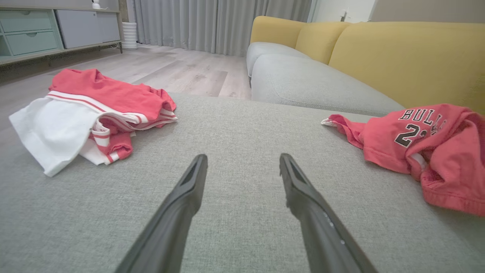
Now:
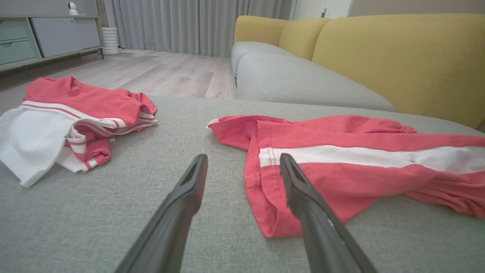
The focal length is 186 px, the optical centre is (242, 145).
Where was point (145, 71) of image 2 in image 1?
[161, 66]
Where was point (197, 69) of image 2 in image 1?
[212, 68]
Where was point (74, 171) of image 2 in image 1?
[96, 163]
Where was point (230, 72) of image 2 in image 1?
[244, 72]
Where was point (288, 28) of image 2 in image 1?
[305, 30]
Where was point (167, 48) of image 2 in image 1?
[183, 45]
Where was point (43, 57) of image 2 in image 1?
[65, 48]
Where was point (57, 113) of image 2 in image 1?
[82, 105]
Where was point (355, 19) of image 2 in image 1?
[377, 24]
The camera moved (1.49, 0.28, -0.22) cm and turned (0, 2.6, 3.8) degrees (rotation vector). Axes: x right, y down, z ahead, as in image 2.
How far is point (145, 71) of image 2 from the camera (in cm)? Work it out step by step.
Same point in image 1: (161, 66)
Lens distortion: small
Without the rotation = (161, 66) rotated by (0, -2.6, -3.8) degrees = (146, 70)
Disparity in x = 146 - 145 = 1 px, too small to triangulate
Depth by eye: about 205.6 cm
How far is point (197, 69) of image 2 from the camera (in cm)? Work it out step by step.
Same point in image 1: (212, 68)
Lens distortion: small
Without the rotation = (212, 68) rotated by (0, -2.6, -3.8) degrees = (198, 70)
Disparity in x = 198 - 197 = 1 px, too small to triangulate
Depth by eye: about 231.2 cm
